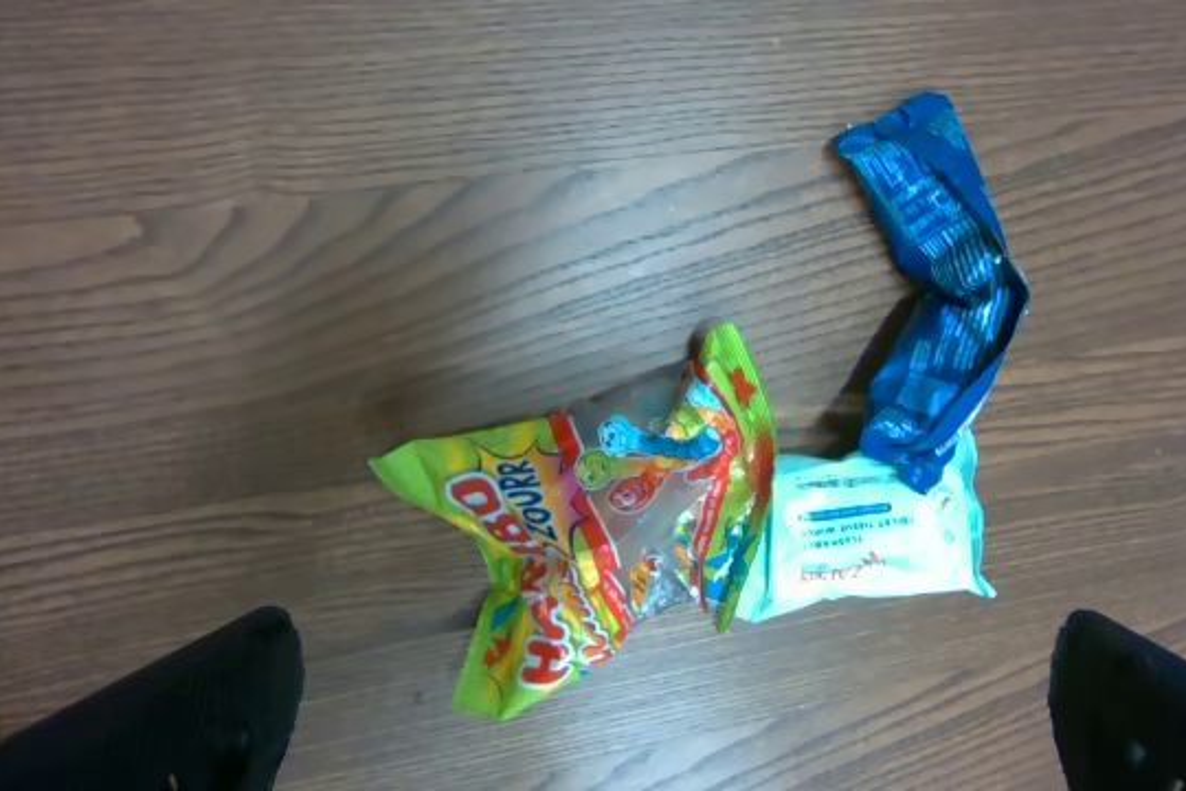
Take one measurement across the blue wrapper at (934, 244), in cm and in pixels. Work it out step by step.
True span ≈ 16.8 cm
Opposite edges: (921, 96), (953, 455)
Span in the image = √((953 - 921)² + (455 - 96)²) = 360 px
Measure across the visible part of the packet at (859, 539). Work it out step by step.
True span ≈ 6.6 cm
Opposite edges: (851, 456), (865, 596)
Span in the image = √((865 - 851)² + (596 - 456)²) = 141 px
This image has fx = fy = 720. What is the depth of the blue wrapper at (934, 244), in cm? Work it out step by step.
Distance = focal length × true span / span in the image = 720 × 16.8 / 360 = 33.6 cm
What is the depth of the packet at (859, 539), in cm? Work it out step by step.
Distance = focal length × true span / span in the image = 720 × 6.6 / 141 = 33.7 cm
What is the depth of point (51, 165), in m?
0.279
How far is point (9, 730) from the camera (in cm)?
30.2
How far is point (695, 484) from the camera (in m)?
0.305
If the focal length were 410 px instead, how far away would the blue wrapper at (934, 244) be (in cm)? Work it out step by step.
Distance = focal length × true span / span in the image = 410 × 16.8 / 360 = 19.1 cm
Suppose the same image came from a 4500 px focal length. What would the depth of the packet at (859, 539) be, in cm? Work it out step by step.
Distance = focal length × true span / span in the image = 4500 × 6.6 / 141 = 210.6 cm
